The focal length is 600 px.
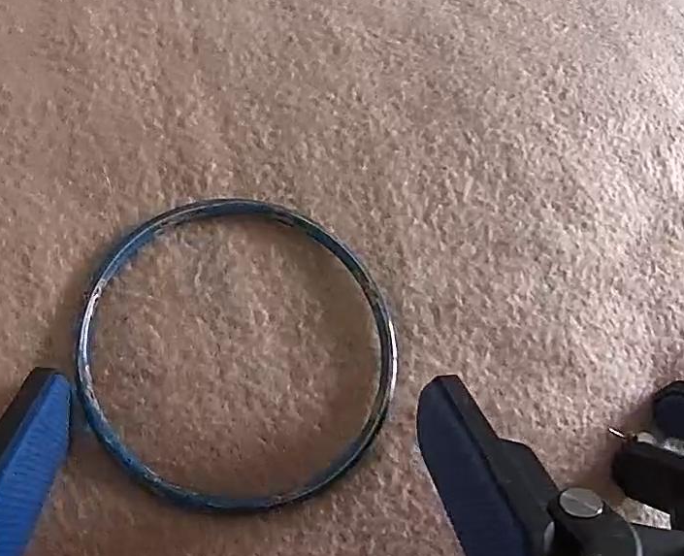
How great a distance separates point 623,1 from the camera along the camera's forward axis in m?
0.229

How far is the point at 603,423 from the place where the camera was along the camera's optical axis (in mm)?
146

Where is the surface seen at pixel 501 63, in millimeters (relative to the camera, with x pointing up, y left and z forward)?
(69, -54, 184)

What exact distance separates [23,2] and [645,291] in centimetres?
20.5

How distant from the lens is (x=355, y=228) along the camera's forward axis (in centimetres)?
14.6

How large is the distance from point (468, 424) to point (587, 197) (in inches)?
3.93

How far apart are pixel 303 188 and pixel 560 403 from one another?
0.085 m

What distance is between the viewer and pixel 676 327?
0.546 feet

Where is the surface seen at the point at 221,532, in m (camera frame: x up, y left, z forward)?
(-0.052, 0.023, 0.112)

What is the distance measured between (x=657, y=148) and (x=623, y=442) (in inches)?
4.27

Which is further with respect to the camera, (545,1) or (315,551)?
(545,1)

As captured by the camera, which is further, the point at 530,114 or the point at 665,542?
the point at 530,114

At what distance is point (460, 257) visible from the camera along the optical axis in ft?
0.498

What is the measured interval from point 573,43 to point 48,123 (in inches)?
7.18

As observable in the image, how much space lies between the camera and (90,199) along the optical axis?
129 mm

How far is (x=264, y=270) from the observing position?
136 mm

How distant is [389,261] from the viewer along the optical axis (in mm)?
145

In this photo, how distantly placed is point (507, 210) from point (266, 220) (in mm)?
68

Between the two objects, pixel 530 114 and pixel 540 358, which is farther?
pixel 530 114

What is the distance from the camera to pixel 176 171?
138mm

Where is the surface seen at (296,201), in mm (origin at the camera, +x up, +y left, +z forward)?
(19, 11, 144)

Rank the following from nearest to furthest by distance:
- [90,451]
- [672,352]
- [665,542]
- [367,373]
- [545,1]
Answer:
[665,542], [90,451], [367,373], [672,352], [545,1]

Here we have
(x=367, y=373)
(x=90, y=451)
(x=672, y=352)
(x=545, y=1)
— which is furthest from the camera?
(x=545, y=1)
